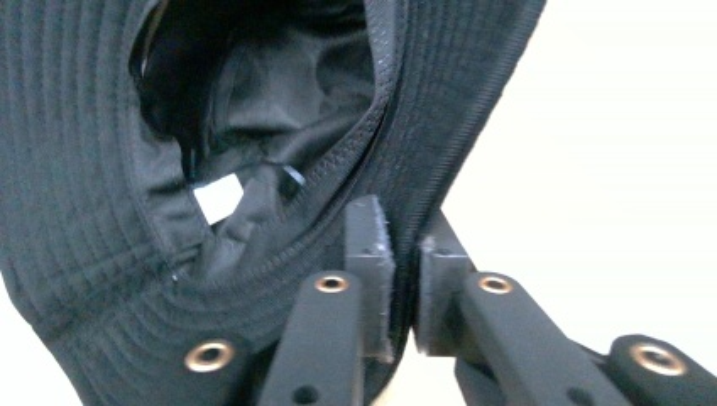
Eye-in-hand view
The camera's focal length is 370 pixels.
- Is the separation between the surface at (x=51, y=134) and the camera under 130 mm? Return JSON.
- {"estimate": false}
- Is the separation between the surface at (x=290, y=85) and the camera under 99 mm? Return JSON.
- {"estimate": false}
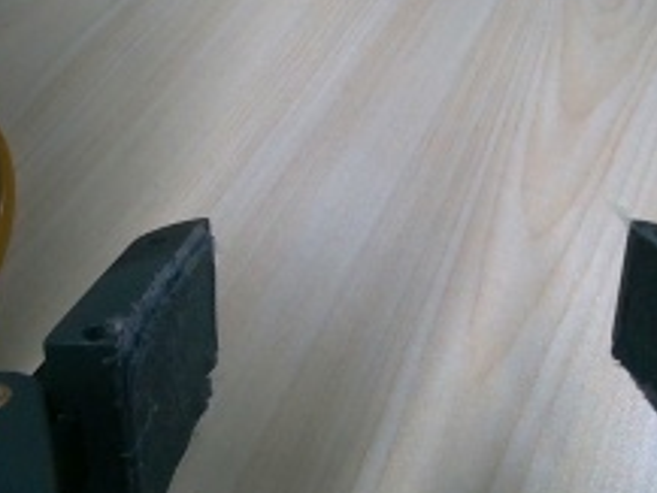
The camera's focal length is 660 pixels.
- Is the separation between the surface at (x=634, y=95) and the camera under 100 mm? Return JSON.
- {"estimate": false}
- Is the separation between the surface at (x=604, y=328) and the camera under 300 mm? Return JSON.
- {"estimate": true}
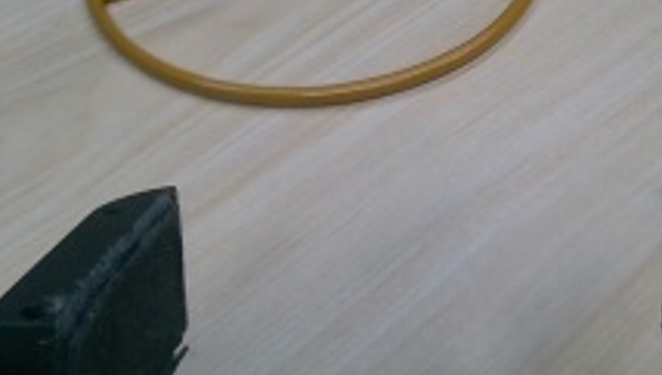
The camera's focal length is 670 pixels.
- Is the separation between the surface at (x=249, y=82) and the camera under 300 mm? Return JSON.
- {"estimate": true}
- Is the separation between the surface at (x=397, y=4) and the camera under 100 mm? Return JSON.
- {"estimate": false}
